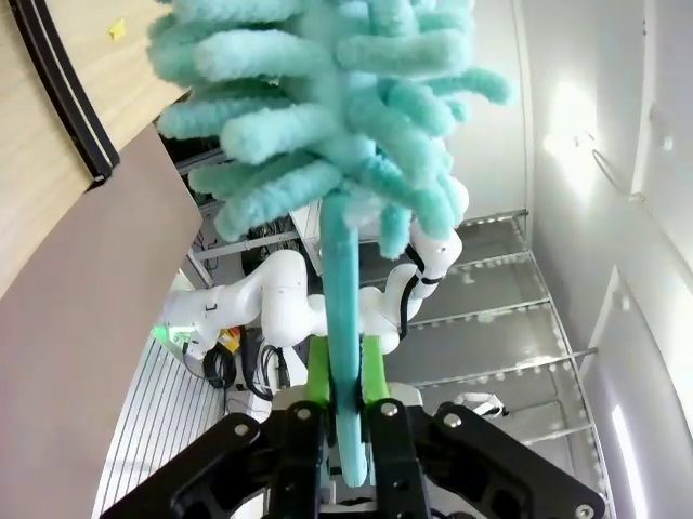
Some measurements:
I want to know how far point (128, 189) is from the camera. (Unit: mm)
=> 731 mm
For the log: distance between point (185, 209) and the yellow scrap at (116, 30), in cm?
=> 50 cm
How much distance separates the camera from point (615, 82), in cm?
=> 158 cm
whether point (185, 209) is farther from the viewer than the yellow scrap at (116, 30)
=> yes
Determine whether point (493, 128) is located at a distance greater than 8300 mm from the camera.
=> no
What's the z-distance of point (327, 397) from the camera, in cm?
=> 12 cm
